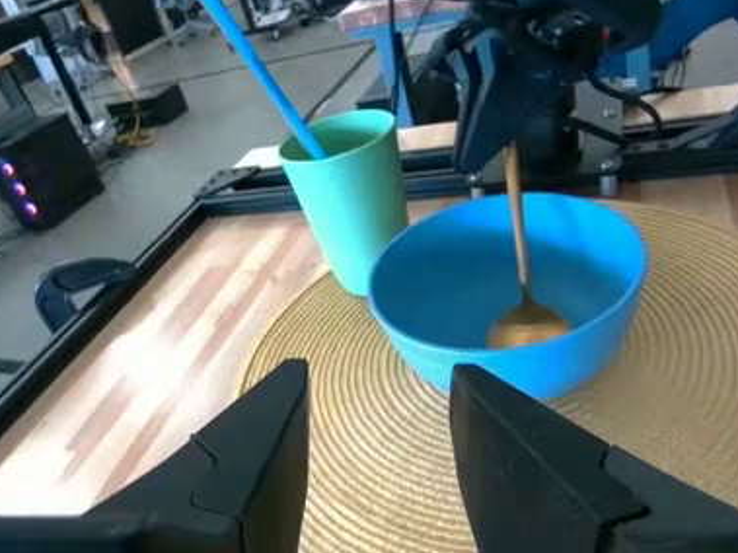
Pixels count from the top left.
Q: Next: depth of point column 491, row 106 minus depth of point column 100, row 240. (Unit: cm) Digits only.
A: -274.9
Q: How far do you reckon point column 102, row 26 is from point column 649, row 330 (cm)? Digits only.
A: 523.7
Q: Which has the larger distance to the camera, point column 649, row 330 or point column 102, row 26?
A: point column 102, row 26
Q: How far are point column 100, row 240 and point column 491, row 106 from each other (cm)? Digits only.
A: 310.1
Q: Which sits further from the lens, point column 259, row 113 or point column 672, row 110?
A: point column 259, row 113
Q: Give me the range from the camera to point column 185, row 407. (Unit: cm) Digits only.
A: 43.8
